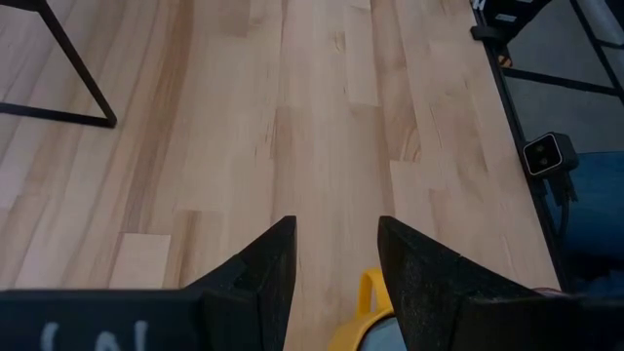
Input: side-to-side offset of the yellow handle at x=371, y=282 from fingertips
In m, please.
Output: right: 0.034 meters
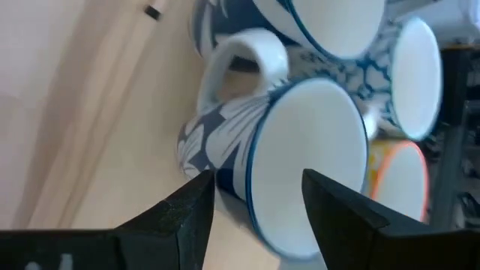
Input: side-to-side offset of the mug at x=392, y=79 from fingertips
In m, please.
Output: right: 0.083 meters
